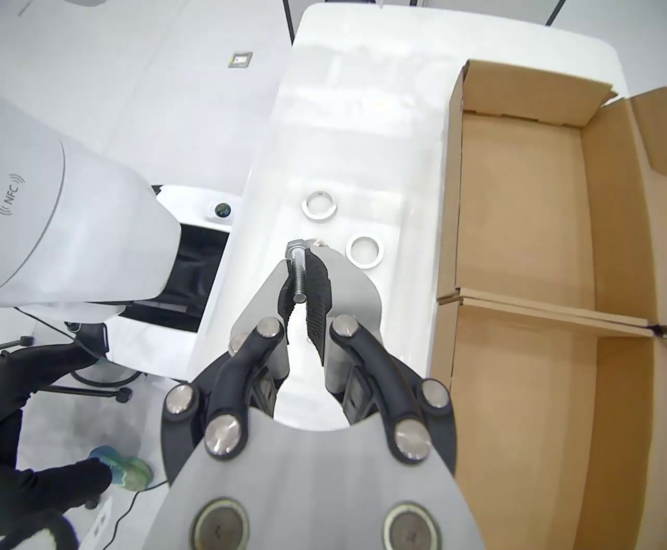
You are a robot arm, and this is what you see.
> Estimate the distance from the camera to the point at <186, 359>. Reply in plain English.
It's roughly 68 cm from the lens.
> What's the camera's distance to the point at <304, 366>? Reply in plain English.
31 cm.
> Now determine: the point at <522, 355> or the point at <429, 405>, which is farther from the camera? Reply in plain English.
The point at <522, 355>, I'd say.
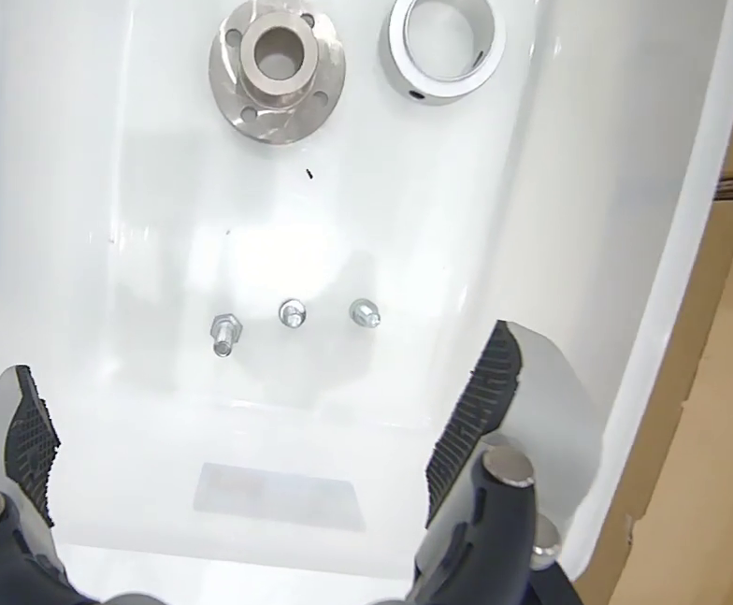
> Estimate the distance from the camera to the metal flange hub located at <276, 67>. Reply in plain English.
It's roughly 18 cm from the lens.
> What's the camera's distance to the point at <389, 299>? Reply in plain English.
22 cm.
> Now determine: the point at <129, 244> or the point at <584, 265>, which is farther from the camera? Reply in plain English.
The point at <584, 265>, I'd say.
